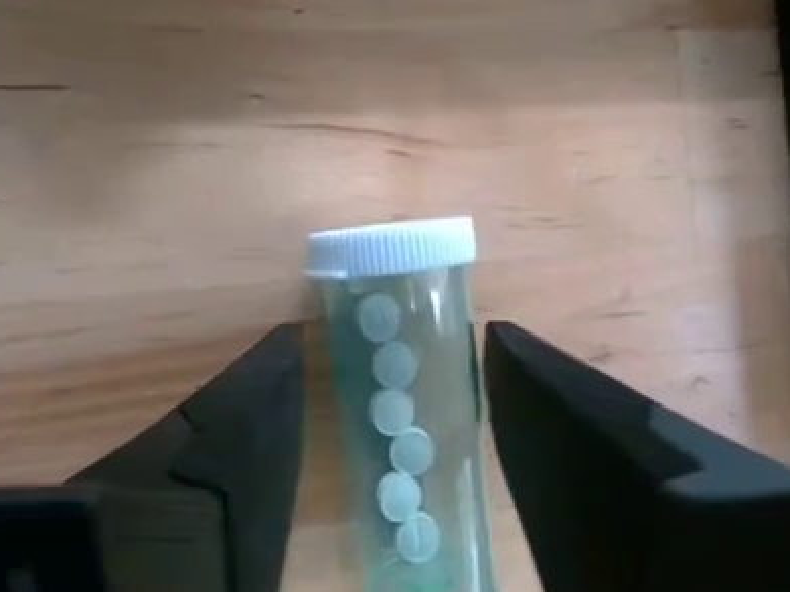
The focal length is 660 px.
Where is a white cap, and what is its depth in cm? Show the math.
Position in the image: (385, 248)
Edge pixels: (309, 258), (474, 239)
Span in the image = √((474 - 309)² + (258 - 239)²) = 166 px
True span ≈ 2.7 cm
Distance = focal length · true span / span in the image = 660 · 2.7 / 166 = 10.7 cm
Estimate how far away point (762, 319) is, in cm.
13.6
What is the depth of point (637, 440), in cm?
6.6
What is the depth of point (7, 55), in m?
0.108
